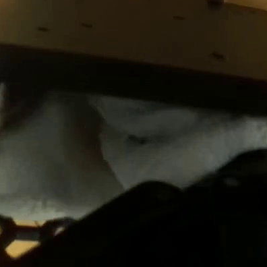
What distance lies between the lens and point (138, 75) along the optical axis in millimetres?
127

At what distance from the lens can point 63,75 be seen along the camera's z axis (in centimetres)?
12.4

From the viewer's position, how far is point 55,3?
0.171 meters

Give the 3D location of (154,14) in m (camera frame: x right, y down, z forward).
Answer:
(0.008, -0.046, 0.188)

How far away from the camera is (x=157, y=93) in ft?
0.425

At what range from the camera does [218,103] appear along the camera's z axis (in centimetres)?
13.3

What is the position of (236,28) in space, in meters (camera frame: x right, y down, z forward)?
(0.041, -0.042, 0.194)

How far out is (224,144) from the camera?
145 millimetres

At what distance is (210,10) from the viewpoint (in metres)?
0.224

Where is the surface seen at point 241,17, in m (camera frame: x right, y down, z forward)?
(0.050, -0.054, 0.225)

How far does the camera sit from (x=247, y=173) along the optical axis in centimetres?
13.6

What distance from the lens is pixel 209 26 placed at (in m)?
0.189
